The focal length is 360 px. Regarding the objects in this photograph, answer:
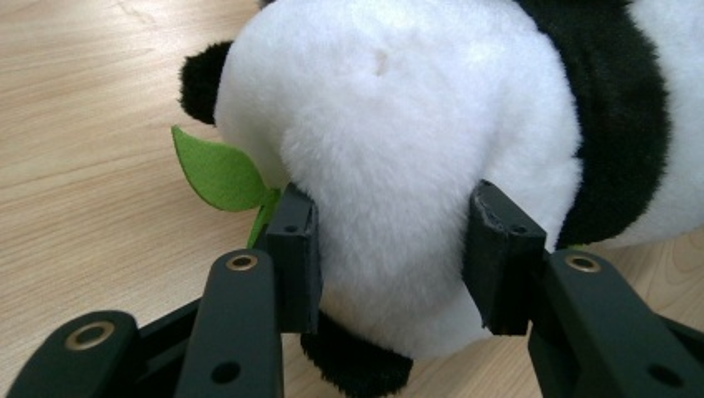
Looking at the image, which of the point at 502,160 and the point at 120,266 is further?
the point at 120,266

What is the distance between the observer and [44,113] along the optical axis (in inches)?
6.77

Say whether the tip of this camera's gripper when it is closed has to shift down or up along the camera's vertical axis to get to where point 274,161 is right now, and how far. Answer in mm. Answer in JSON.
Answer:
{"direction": "up", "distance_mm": 19}

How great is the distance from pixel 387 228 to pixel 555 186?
5.8cm

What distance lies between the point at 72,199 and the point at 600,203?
20.5 centimetres

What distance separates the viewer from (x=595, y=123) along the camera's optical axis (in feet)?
0.364

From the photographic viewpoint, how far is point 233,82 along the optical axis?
0.358 ft

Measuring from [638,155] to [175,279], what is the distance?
171 mm

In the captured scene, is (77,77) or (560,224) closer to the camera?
(560,224)

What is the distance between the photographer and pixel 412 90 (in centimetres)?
9.9

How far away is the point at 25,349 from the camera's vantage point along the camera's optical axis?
0.121 meters

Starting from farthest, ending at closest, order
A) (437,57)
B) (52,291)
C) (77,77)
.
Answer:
1. (77,77)
2. (52,291)
3. (437,57)

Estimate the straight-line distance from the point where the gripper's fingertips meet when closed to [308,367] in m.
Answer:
0.070

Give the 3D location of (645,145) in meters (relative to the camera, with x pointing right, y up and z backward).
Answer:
(0.092, 0.017, -0.111)

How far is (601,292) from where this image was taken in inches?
2.33

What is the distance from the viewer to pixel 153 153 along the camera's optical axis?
174 mm

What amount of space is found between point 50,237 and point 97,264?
0.022 m

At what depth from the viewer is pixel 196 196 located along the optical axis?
0.547 feet

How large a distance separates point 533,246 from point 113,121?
0.638 ft

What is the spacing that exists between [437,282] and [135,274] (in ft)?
0.390

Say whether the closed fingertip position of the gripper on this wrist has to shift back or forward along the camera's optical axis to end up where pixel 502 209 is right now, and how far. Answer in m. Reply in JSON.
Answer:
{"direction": "back", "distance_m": 0.035}

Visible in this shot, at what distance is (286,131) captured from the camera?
0.330ft

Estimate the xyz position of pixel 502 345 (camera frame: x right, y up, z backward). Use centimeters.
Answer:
(6.9, -6.7, -16.1)

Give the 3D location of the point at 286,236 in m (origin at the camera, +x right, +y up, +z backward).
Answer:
(-0.013, -0.008, -0.072)

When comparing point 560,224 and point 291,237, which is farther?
point 560,224

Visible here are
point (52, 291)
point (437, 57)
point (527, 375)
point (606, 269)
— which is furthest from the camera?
point (527, 375)

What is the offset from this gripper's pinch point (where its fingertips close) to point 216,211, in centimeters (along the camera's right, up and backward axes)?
(-7.2, 0.1, -5.2)
